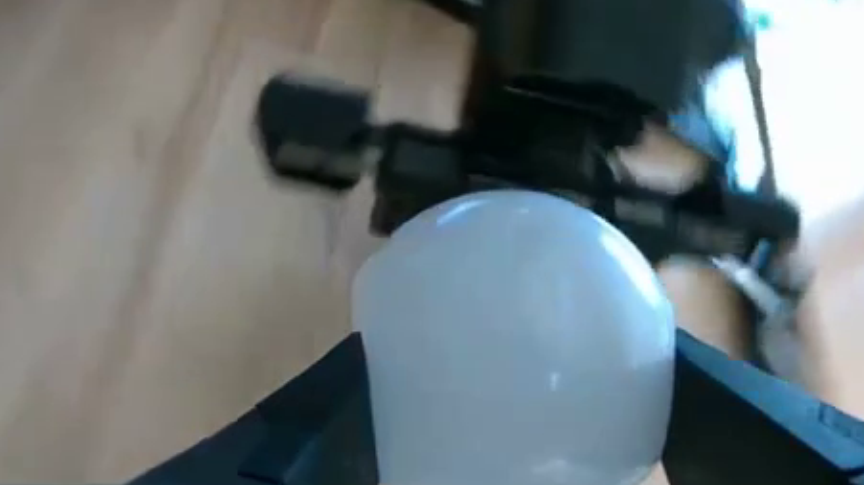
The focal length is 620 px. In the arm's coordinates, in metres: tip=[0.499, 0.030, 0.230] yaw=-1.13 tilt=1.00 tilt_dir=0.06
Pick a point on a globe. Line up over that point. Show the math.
Globe: pixel (514, 361)
Going straight down, the gripper lands at: (523, 352)
Error right in the image ~ -0.013 m
Error up in the image ~ -0.008 m
Image right, in the arm's axes = (cos(yaw), sin(yaw)) = (cos(-1.13), sin(-1.13)) = (0.427, -0.904)
Image up, in the arm's axes = (-sin(yaw), cos(yaw)) = (0.904, 0.427)
Move = error right * image right + error up * image up = -0.013 * (0.427, -0.904) + (-0.008) * (0.904, 0.427) = (-0.013, 0.008) m
Target = tip + move = (0.499, 0.030) + (-0.013, 0.008) = (0.486, 0.038) m
Distance to move = sqrt((-0.013)**2 + 0.008**2) = 0.015 m
Lined up already (within 0.02 m)? 0.015 < 0.02, so yes
